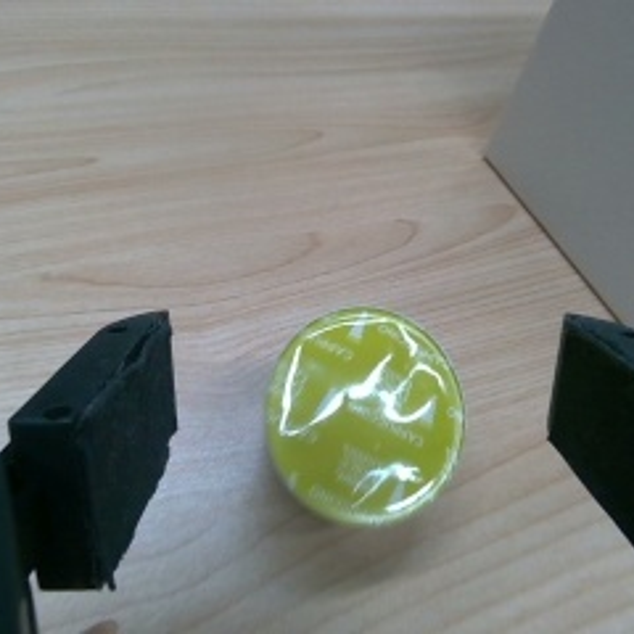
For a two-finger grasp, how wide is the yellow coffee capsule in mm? 47
